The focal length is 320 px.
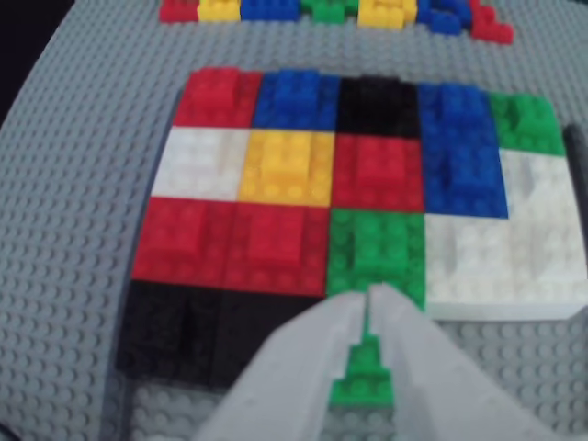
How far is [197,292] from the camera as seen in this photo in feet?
0.531

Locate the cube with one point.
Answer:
(367, 377)

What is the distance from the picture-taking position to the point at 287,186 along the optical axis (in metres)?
0.181

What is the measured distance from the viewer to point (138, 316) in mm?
160
